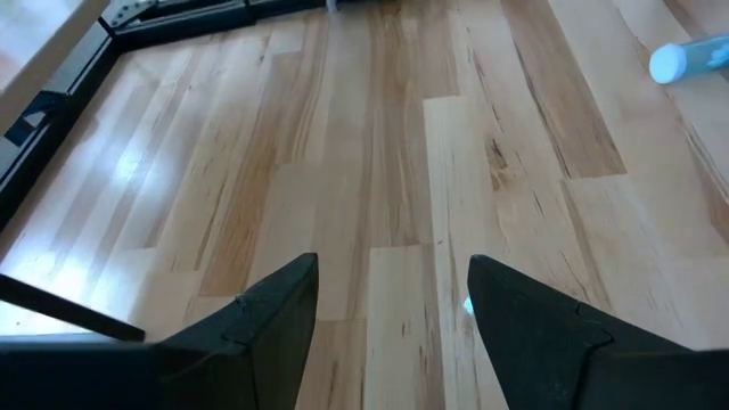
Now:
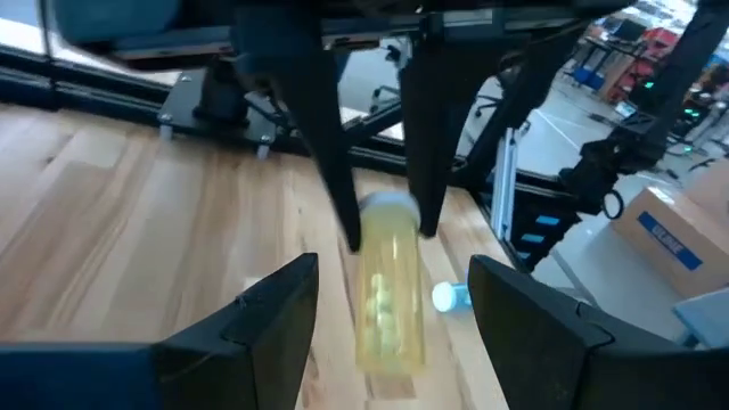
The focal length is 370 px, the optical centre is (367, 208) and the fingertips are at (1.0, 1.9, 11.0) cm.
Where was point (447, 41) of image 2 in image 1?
out of view
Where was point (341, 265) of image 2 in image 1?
[521, 66]
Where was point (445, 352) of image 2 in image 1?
[673, 125]
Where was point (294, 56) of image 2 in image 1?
out of view
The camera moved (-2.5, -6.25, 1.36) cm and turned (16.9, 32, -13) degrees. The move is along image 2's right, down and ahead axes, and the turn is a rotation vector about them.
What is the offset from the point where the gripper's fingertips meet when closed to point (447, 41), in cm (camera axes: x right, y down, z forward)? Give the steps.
In image 1: out of view, so can't triangulate
Estimated depth ≈ 12.7 cm
Right of the camera = (x - centre x) × depth / focal length = (447 - 367) × 12.7 / 370 = 2.7 cm
Down from the camera = (y - centre y) × depth / focal length = (41 - 208) × 12.7 / 370 = -5.7 cm
Offset = (right, down, depth) - fingertips = (2.7, -5.7, 12.7) - (1.0, 1.9, 11.0) = (1.7, -7.6, 1.7) cm
Would the fingertips close on that exact spot? no
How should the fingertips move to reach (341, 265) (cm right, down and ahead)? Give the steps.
In image 1: (521, 66)
Lens distortion: small
With the camera's turn undone = (521, 66) rotated by (-16.9, -32, 13) degrees = (316, 200)
Parallax in y = 200 - 265 = -65 px
Pixels from centre = 200 - 208 = -8 px
Depth = (focal length × move down - pixels from centre × move ahead) / parallax = (370 × (-6.25) - (-8) × 1.36) / (-65) = (-2312.5 - (-10.88)) / (-65) = -2301.62 / (-65) = 35.4 cm
Right of the camera = (x - centre x) × depth / focal length = (341 - 367) × 35.4 / 370 = -2.5 cm
Down from the camera = (y - centre y) × depth / focal length = (265 - 208) × 35.4 / 370 = 5.5 cm
Offset = (right, down, depth) - fingertips = (-2.5, 5.5, 35.4) - (1.0, 1.9, 11.0) = (-3.5, 3.6, 24.4) cm
Would the fingertips close on that exact spot? no
